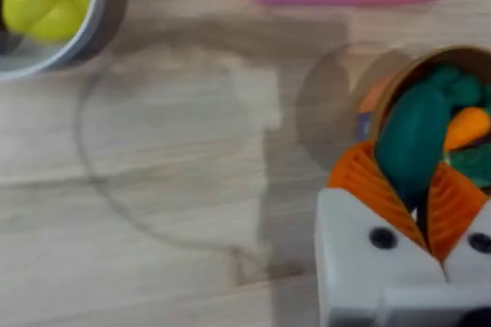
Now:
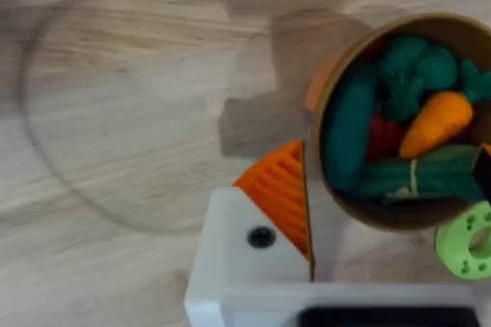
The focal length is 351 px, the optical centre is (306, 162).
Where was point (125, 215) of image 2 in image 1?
[202, 186]
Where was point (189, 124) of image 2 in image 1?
[263, 119]
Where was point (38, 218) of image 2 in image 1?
[134, 179]
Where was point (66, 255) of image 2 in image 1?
[149, 213]
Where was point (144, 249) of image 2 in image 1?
[212, 217]
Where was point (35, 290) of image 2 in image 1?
[119, 240]
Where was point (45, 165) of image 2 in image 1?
[149, 137]
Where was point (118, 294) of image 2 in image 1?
[184, 253]
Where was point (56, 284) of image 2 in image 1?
[137, 237]
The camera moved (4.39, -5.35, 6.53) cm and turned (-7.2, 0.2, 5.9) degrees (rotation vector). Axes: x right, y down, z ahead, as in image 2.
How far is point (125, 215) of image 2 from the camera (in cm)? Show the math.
In image 1: (202, 186)
Lens distortion: small
Corrected for the turn = (202, 186) rotated by (7.2, -0.2, -5.9) degrees = (202, 153)
Shift in x = 202 - 125 = 77 px
Pixels from centre = 202 - 306 = -104 px
Depth = (focal length × move right - pixels from centre × move ahead) / shift = (351 × 4.39 - (-104) × 6.53) / 77 = (1540.89 - (-679.12)) / 77 = 2220.01 / 77 = 28.8 cm
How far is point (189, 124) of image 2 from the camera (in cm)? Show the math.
In image 1: (263, 119)
Lens distortion: small
Corrected for the turn = (263, 119) rotated by (7.2, -0.2, -5.9) degrees = (254, 78)
Shift in x = 254 - 189 = 65 px
Pixels from centre = 254 - 306 = -52 px
Depth = (focal length × move right - pixels from centre × move ahead) / shift = (351 × 4.39 - (-52) × 6.53) / 65 = (1540.89 - (-339.56)) / 65 = 1880.45 / 65 = 28.9 cm
